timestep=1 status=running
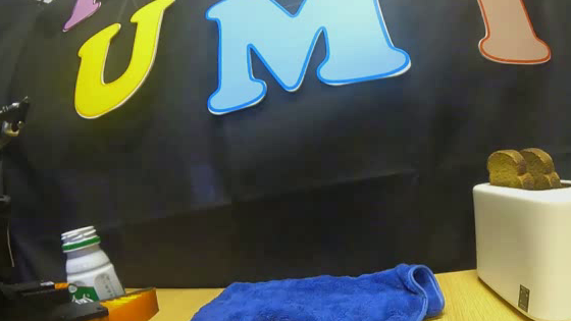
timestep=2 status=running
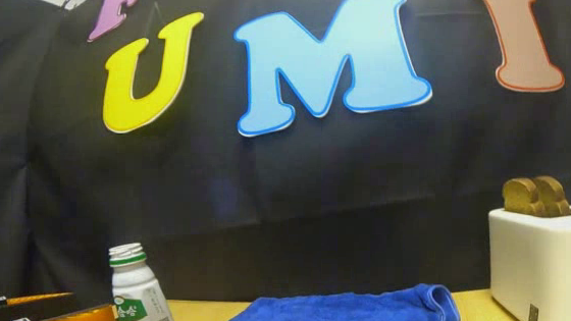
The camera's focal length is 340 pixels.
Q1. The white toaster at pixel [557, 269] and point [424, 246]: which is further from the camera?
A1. Point [424, 246].

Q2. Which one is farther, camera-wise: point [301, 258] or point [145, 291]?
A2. Point [301, 258].

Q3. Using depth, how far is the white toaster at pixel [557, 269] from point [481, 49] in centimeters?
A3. 48.9 centimetres.

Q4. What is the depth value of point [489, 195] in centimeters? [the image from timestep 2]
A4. 49.2 centimetres.

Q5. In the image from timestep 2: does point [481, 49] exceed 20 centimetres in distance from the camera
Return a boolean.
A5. True

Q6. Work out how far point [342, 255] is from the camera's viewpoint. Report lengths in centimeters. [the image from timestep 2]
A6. 56.9 centimetres.

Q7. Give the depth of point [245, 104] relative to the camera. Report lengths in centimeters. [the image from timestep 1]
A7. 60.5 centimetres.

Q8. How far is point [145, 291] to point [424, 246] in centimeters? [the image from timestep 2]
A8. 46.5 centimetres.

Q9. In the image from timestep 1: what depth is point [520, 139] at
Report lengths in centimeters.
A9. 46.5 centimetres.

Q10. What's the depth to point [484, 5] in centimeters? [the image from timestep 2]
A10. 52.9 centimetres.

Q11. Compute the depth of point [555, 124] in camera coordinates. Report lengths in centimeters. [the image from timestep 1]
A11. 44.6 centimetres.

